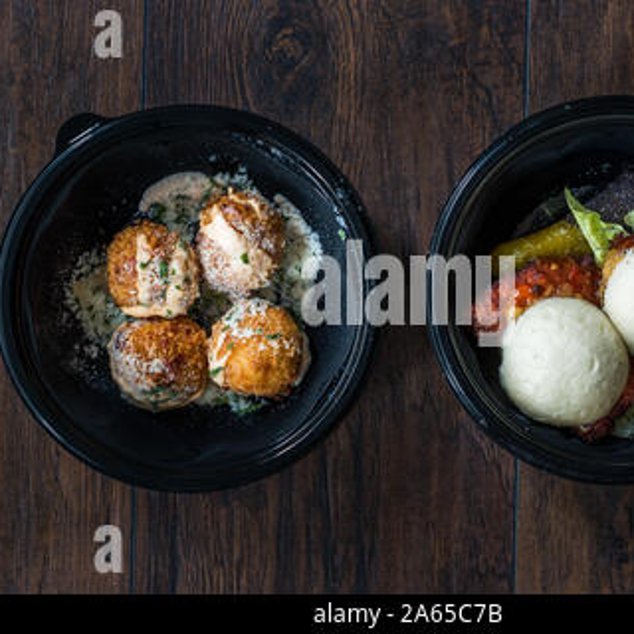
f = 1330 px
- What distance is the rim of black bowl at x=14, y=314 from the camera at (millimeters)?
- about 628 mm
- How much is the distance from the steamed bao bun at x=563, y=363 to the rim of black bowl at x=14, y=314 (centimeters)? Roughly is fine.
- about 26 cm
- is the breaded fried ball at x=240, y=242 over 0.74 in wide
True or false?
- true
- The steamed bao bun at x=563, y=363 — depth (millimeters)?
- about 617 mm
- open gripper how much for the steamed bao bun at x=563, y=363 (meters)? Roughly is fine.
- about 0.06 m
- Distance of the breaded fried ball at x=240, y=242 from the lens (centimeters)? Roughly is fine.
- about 63 cm
